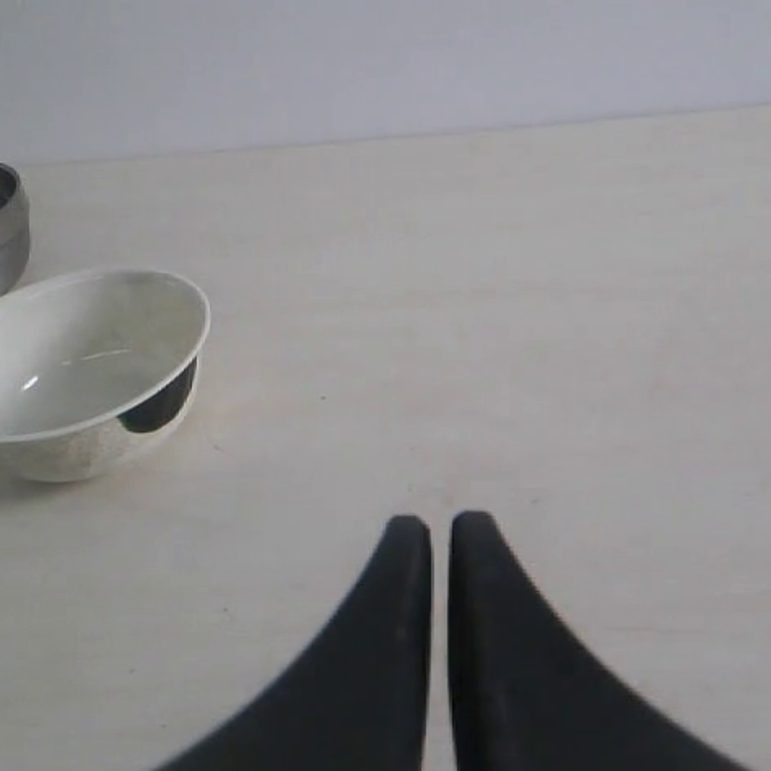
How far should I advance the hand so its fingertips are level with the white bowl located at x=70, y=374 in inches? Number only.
11.2
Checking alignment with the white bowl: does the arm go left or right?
left
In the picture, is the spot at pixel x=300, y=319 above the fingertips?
yes
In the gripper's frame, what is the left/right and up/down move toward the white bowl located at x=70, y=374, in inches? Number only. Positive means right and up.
-7.3, -3.1
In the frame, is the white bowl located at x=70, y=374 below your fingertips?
no
